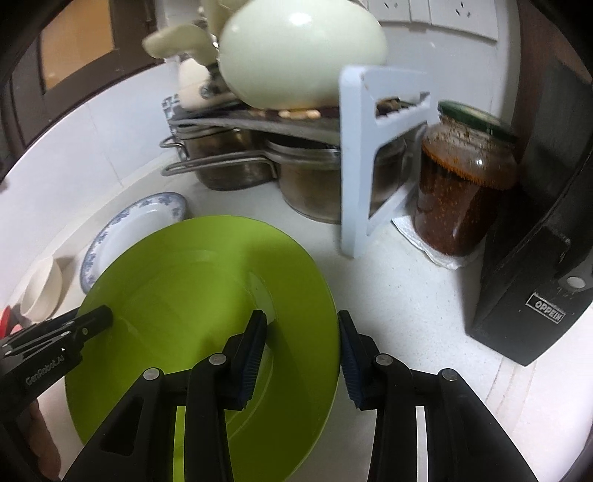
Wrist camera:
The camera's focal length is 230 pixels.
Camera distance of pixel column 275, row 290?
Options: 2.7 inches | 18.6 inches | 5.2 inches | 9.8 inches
5.2 inches
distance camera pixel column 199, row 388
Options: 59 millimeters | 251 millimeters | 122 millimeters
59 millimeters
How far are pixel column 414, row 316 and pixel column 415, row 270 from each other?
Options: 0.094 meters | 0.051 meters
0.051 meters
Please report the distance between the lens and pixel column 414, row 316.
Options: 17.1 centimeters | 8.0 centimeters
17.1 centimeters
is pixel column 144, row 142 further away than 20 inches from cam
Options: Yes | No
No
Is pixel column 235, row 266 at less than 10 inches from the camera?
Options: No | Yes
Yes
